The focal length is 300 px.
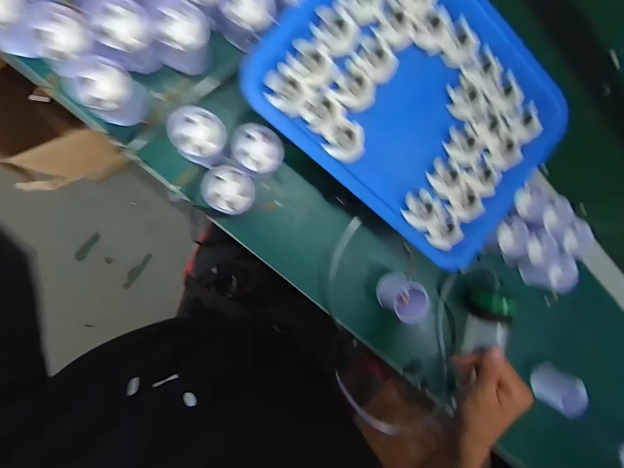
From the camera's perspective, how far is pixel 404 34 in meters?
0.338

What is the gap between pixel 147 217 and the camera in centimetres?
105.4

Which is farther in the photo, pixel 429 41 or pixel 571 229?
pixel 571 229

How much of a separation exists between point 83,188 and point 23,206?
16.2 cm

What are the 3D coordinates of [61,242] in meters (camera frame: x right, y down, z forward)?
(-0.816, 0.028, 0.984)

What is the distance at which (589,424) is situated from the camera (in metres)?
0.706

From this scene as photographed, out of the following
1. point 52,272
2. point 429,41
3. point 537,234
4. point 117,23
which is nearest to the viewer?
point 117,23

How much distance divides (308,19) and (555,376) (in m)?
0.638

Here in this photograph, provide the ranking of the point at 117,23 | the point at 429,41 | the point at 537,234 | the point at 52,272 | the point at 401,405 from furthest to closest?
the point at 52,272 → the point at 401,405 → the point at 537,234 → the point at 429,41 → the point at 117,23

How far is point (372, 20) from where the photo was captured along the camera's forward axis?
13.21 inches

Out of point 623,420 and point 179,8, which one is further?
point 623,420

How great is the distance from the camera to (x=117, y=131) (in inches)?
13.81

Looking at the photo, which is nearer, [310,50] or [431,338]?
[310,50]

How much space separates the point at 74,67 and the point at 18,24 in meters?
0.054

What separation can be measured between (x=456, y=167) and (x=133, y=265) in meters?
1.070

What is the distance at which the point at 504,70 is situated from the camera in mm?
365

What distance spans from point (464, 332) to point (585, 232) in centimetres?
24.6

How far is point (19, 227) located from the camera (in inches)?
36.20

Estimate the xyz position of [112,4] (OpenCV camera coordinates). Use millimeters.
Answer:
(-201, -231, 304)

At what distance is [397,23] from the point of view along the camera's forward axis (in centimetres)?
33.2

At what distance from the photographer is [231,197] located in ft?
1.171

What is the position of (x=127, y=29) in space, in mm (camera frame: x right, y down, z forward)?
(-191, -211, 312)

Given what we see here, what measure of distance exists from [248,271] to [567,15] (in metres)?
0.728
